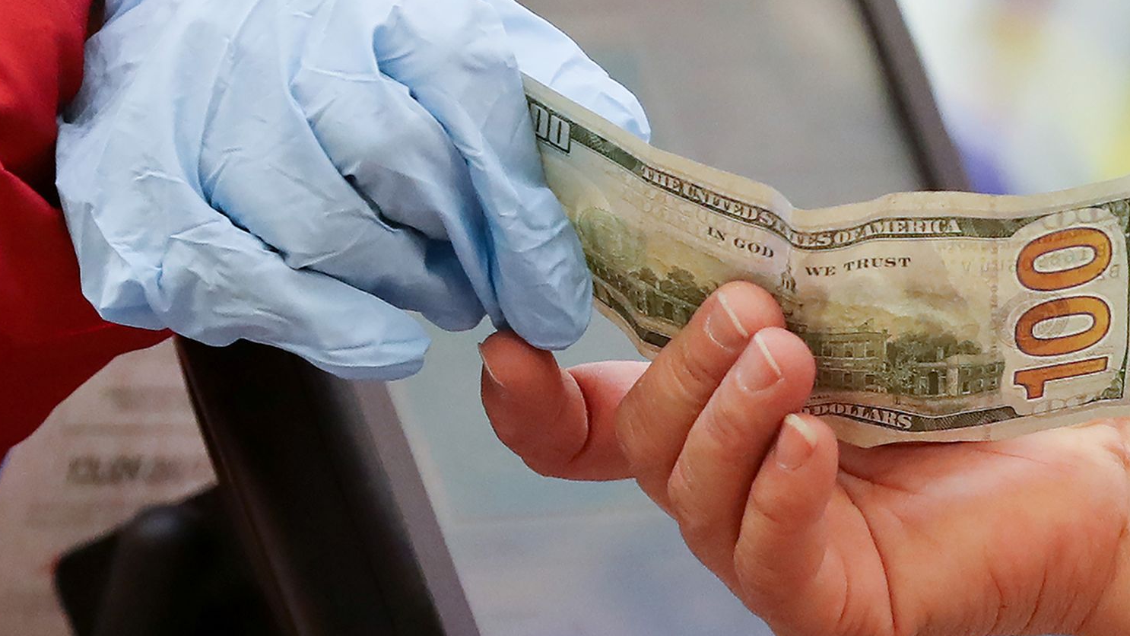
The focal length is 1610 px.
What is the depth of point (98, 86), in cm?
37.2
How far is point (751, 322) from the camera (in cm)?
36.5
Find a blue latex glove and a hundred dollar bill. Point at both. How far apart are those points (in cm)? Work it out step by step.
Blue latex glove: at (321, 144), depth ≈ 36.2 cm
Hundred dollar bill: at (880, 284), depth ≈ 37.9 cm
Difference in the image plane ≈ 13.1 cm
Depth difference = 37.9 - 36.2 = 1.7 cm
Total distance = √(difference in the image plane² + depth difference²) = √(13.1² + 1.7²) = 13.2 cm
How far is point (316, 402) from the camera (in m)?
0.45
